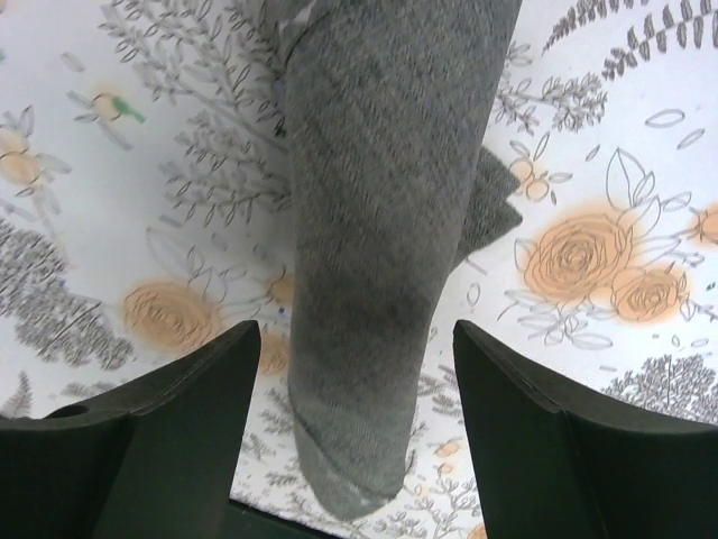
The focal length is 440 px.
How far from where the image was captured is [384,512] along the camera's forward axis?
280mm

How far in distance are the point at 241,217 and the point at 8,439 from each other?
126 mm

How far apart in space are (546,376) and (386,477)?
117 mm

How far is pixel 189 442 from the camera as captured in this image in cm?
8.8

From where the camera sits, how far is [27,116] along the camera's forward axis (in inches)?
5.59

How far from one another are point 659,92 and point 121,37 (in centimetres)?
17.0

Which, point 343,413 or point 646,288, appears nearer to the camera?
point 343,413

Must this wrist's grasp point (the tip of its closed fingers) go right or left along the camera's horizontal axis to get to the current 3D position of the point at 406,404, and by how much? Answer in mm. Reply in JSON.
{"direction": "right", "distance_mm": 20}

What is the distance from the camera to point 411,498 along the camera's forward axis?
272mm

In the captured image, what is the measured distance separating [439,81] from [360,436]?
0.128 m

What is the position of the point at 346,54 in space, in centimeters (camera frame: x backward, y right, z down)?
(-10.4, -0.3, -5.2)

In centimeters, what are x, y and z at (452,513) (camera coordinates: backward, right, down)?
(-28.3, 6.0, 15.4)

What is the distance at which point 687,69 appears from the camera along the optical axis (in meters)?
0.139

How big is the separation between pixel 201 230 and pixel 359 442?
10.2cm

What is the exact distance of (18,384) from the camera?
8.25 inches

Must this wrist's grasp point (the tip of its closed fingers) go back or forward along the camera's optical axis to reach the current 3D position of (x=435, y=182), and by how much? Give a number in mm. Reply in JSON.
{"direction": "back", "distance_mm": 29}

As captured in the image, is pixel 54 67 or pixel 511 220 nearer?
pixel 54 67

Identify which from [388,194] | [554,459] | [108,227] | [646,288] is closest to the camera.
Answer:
[554,459]

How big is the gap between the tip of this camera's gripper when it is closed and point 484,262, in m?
0.063

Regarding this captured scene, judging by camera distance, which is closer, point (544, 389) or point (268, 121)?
point (544, 389)

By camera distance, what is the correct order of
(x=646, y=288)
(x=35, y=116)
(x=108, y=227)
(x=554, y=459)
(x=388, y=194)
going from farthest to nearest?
(x=646, y=288)
(x=108, y=227)
(x=35, y=116)
(x=388, y=194)
(x=554, y=459)

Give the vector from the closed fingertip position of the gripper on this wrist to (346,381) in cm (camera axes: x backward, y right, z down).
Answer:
(-0.8, -0.3, 1.9)

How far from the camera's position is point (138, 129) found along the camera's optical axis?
145 millimetres

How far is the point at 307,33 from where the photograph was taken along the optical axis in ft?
0.338

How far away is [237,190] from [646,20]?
14.1cm

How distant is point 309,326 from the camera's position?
0.484 ft

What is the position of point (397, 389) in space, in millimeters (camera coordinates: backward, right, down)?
(-163, 14, 42)
